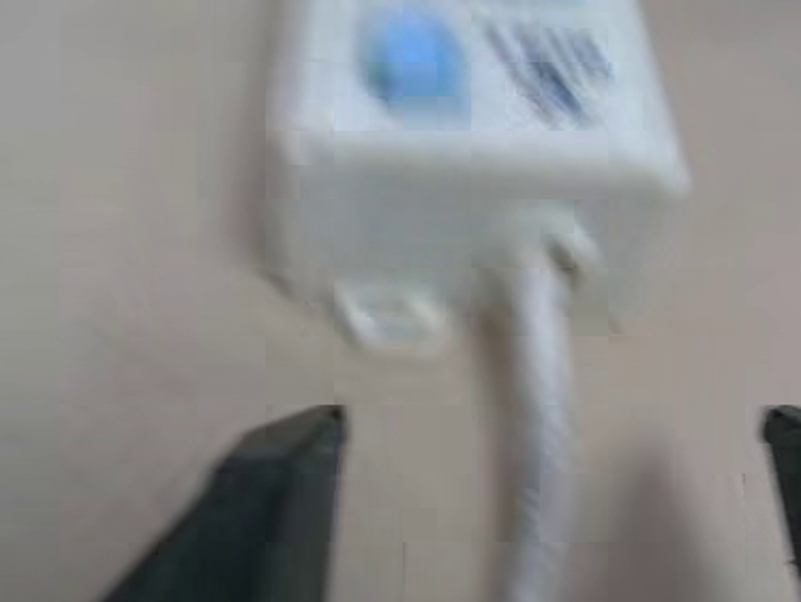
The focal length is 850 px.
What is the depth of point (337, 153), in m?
0.119
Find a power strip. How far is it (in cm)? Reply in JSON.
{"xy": [467, 108], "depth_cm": 12.5}
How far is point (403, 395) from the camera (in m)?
0.135
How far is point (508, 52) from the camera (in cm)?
13.4
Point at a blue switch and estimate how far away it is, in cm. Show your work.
Position in the image: (416, 71)
Edges: (365, 59), (461, 59)
Size in the image = 461 - 365 = 96 px
True size: about 1.5 cm
Distance = focal length * true size / size in the image = 850 * 1.5 / 96 = 13.3 cm
